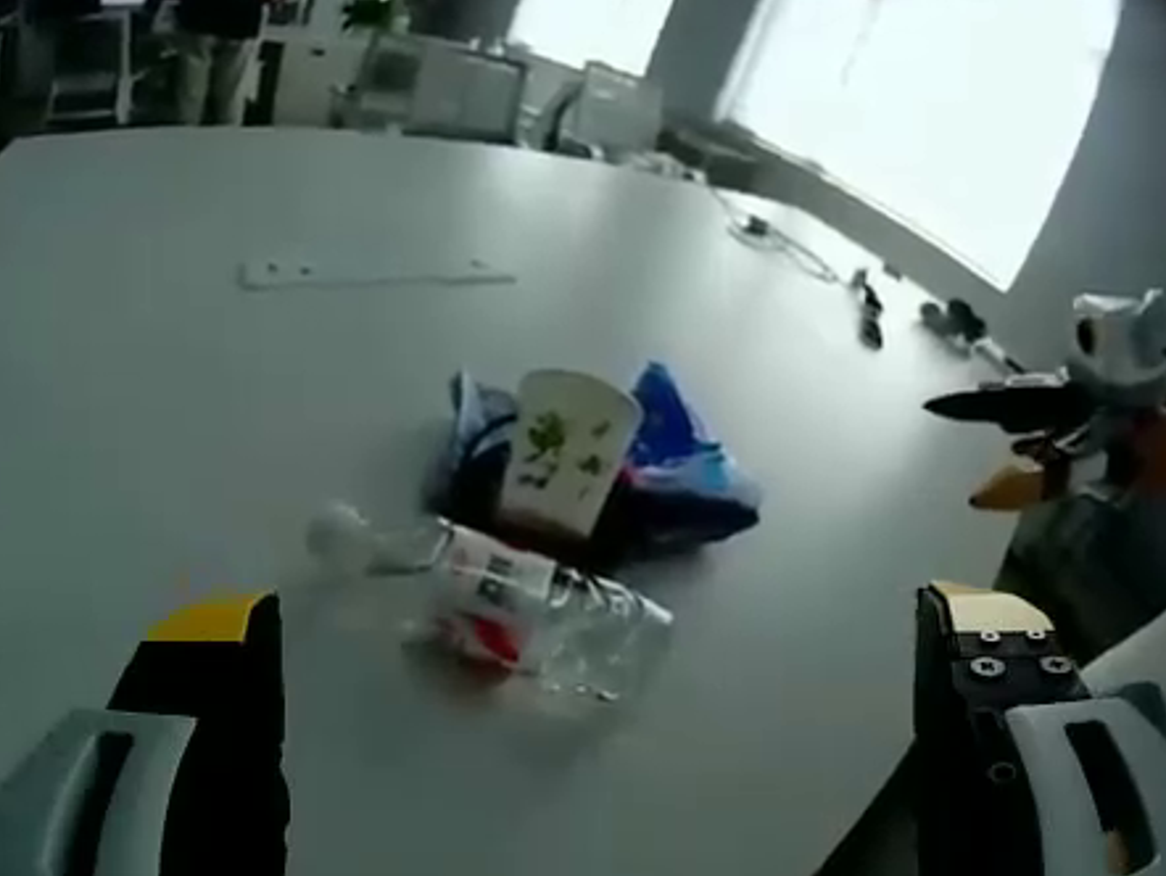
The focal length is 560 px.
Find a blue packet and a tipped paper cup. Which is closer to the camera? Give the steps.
Blue packet: pixel (687, 465), depth ≈ 34.0 cm
Tipped paper cup: pixel (563, 460), depth ≈ 28.9 cm
Depths: 28.9 < 34.0
Closer: tipped paper cup
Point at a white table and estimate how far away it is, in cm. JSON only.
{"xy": [106, 320], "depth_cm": 32.6}
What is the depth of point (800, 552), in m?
0.387
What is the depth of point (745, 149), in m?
2.589
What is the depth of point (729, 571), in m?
0.352
